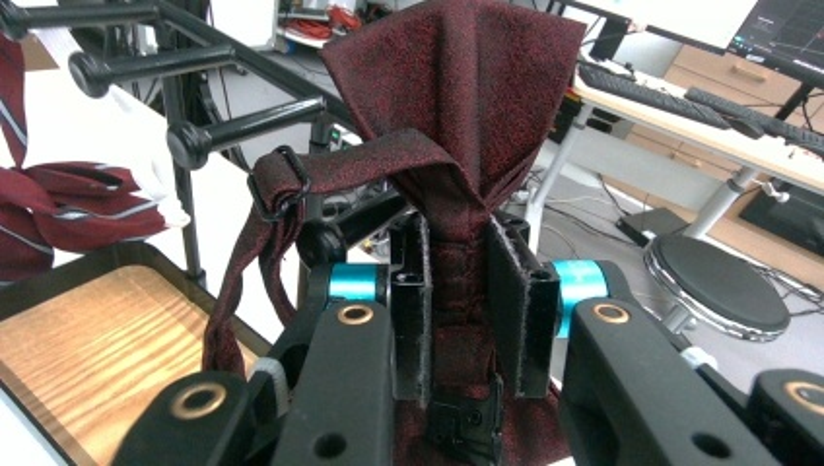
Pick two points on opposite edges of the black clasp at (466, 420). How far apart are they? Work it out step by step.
Physical size ≈ 1.6 cm
Edges: (428, 420), (502, 420)
Size in the image = 502 - 428 = 74 px
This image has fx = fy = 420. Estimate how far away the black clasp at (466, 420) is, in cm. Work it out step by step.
Distance = focal length · physical size / size in the image = 420 · 1.6 / 74 = 9.1 cm
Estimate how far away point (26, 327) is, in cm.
23.3
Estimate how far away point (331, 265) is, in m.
0.081
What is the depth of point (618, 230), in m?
1.953
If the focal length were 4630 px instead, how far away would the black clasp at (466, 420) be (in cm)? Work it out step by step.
Distance = focal length · physical size / size in the image = 4630 · 1.6 / 74 = 100.1 cm
